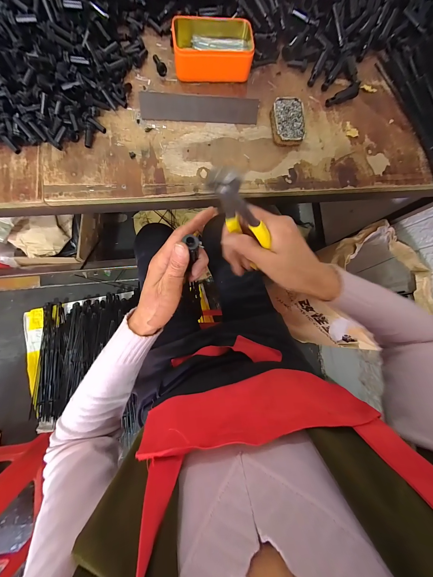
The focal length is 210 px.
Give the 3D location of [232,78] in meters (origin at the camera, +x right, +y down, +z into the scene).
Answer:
(0.030, -0.408, 0.415)

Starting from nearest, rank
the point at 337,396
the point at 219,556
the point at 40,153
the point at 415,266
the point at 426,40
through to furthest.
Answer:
the point at 219,556 → the point at 337,396 → the point at 40,153 → the point at 426,40 → the point at 415,266

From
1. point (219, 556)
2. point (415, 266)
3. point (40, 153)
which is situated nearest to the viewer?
point (219, 556)

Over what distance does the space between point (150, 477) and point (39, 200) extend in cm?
43.4

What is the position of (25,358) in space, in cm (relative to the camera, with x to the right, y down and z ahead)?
(-87.2, 31.9, 97.7)

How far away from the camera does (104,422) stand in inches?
12.32

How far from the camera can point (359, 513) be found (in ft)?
0.491

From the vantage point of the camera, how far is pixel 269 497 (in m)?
0.168

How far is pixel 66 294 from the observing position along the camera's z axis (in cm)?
102.1

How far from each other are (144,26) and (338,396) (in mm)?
695

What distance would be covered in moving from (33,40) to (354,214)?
0.958 meters

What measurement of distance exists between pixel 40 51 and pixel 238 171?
0.359 m

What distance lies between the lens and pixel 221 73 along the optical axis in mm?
407

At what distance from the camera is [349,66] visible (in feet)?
1.419

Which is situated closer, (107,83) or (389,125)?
(107,83)

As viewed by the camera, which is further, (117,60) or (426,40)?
(426,40)

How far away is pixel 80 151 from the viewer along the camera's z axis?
1.239 ft

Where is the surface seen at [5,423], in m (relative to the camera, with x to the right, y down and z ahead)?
(-0.932, 0.598, 0.949)

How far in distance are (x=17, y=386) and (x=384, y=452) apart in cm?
136.8

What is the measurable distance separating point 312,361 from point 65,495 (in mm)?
1100

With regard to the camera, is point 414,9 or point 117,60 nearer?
point 117,60

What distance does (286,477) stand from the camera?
0.592ft

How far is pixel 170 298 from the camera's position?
24.9 centimetres
